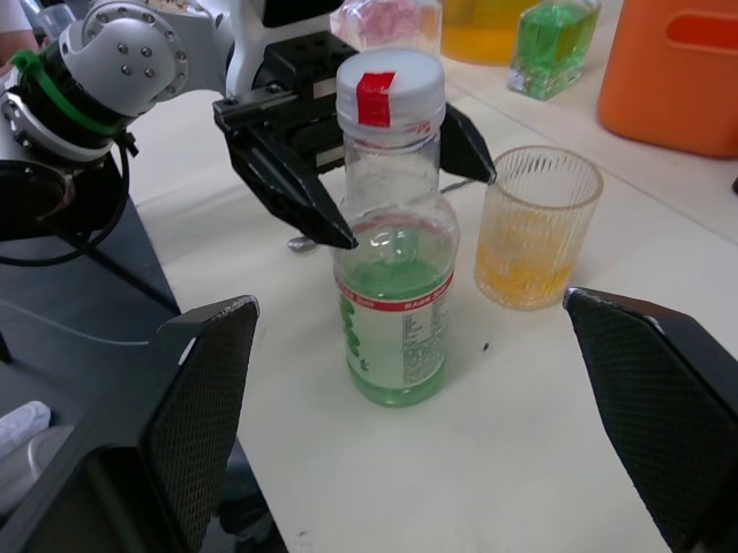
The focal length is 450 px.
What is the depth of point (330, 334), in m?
0.315
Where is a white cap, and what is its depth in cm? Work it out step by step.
Pixel: (390, 92)
Edges: (337, 96), (444, 91)
Size in the image = sqrt((444 - 337)**2 + (96 - 91)**2) = 107 px
True size ~ 3.7 cm
Distance = focal length * true size / size in the image = 450 * 3.7 / 107 = 15.6 cm
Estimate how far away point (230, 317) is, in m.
0.087
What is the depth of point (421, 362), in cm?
25.2
